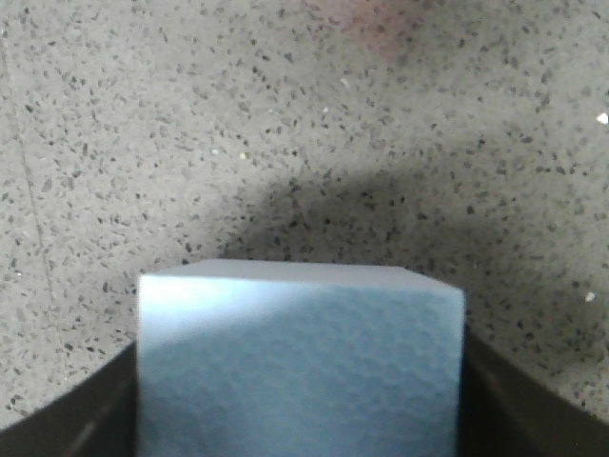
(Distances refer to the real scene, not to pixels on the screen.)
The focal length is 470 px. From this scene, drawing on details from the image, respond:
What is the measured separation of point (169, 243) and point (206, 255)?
0.041 ft

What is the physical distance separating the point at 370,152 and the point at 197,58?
0.206 ft

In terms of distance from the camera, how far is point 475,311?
14.3 centimetres

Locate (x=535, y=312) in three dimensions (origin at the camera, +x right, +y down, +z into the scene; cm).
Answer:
(7.0, 2.9, 14.2)

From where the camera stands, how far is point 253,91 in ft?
0.488

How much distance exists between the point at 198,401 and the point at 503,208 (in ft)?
0.348

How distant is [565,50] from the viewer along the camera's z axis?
0.477 feet

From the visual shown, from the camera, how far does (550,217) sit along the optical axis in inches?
5.65

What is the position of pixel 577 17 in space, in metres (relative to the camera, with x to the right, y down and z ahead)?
(0.085, -0.062, 0.146)

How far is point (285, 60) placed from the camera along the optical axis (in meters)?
0.149

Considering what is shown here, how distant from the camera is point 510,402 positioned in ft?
0.246

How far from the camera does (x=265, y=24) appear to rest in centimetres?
14.9

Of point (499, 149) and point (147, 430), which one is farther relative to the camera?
point (499, 149)

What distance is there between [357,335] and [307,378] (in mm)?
12

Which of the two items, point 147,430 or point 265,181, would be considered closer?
point 147,430

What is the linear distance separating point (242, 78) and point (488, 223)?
8.9 centimetres

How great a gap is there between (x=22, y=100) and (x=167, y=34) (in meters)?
0.051

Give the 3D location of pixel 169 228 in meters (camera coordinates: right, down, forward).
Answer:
(-0.042, 0.004, 0.148)

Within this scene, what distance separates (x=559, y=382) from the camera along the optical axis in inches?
5.57

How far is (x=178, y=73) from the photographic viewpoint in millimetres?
150
